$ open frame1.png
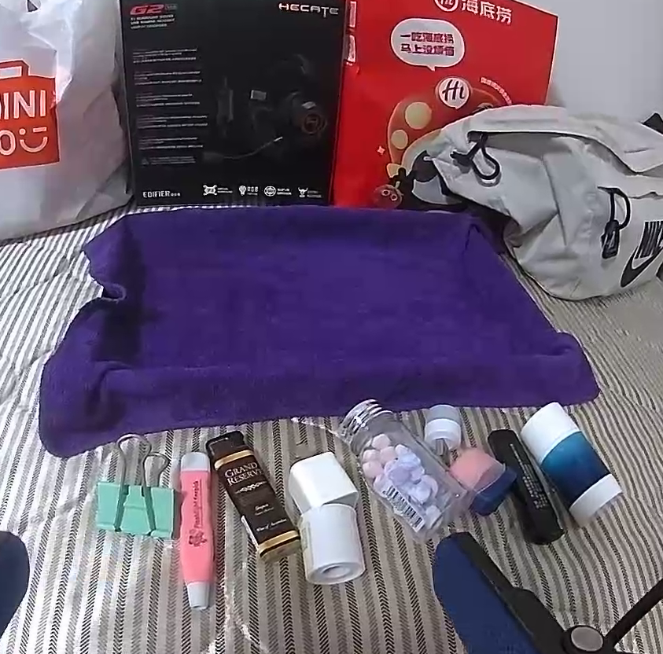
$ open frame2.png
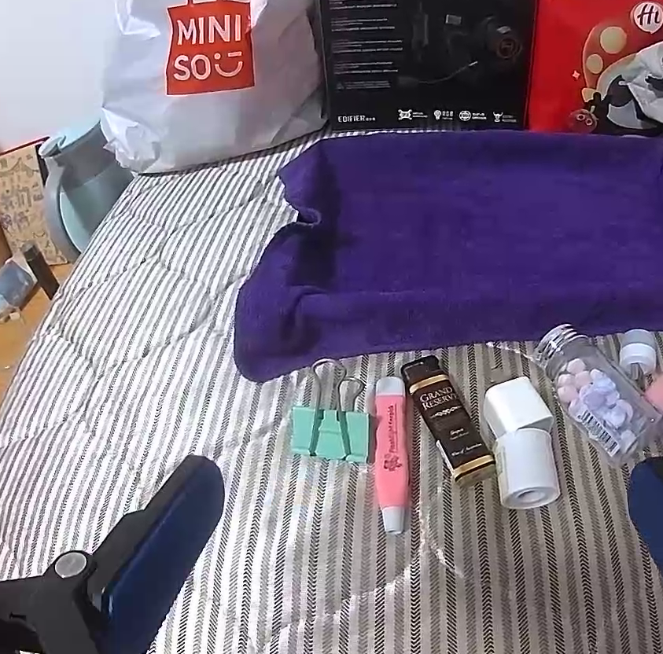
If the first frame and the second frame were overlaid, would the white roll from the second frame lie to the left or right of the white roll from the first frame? right
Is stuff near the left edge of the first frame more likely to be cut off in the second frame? no
